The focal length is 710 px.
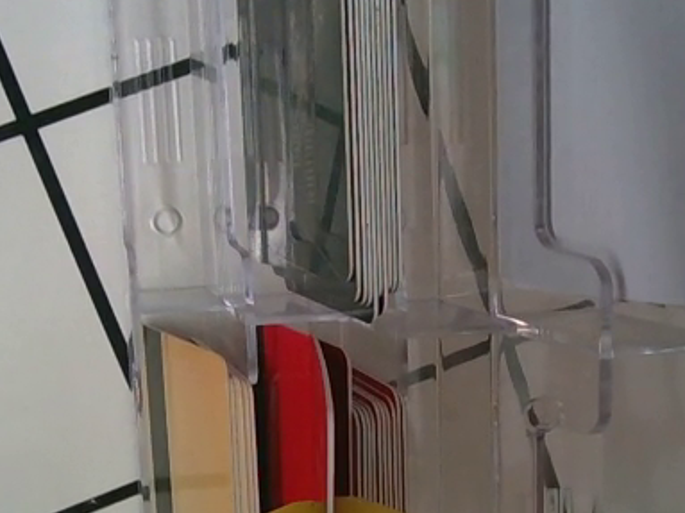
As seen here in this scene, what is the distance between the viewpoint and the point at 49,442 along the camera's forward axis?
18.3 centimetres

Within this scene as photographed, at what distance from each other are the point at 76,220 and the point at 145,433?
5.8 cm

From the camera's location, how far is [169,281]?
18.1 cm

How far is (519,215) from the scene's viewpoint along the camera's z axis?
0.390 feet

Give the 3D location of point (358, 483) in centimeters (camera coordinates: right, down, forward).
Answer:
(0.3, 3.8, 11.7)

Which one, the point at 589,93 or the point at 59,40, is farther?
the point at 59,40

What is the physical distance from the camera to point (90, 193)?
179mm

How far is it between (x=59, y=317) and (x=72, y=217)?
2.6cm

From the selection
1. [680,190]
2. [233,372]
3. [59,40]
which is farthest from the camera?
[59,40]

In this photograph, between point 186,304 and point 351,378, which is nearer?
point 351,378

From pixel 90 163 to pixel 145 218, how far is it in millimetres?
20

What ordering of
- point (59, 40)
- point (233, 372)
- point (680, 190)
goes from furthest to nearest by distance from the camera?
point (59, 40) → point (233, 372) → point (680, 190)

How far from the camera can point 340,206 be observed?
0.371ft

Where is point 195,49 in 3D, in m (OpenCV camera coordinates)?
(-0.037, -0.053, 0.179)

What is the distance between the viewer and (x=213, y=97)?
0.592 feet

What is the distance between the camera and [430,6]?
0.188 meters

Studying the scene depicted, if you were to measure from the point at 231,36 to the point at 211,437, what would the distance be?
0.327 ft

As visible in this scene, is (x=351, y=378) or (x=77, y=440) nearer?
(x=351, y=378)

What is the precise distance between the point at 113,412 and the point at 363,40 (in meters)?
0.124

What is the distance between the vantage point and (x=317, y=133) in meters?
0.117

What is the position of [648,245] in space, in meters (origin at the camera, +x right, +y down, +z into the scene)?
(0.043, -0.001, 0.101)

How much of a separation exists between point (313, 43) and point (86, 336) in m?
0.107

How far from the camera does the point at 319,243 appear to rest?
0.397 ft
